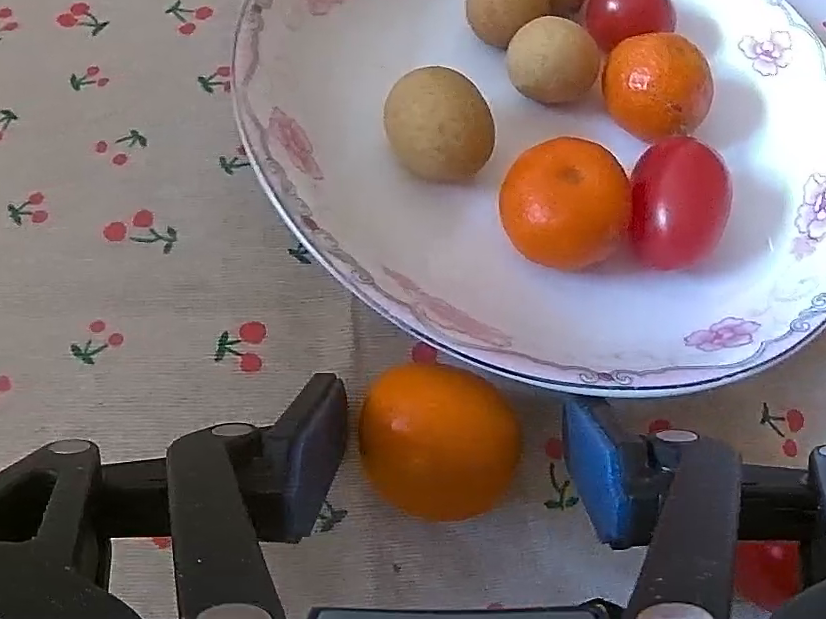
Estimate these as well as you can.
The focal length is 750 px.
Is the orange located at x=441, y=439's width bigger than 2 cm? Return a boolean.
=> True
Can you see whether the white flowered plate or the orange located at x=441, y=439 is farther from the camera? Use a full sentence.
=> Looking at the white flowered plate and the orange located at x=441, y=439, the one further back is the white flowered plate.
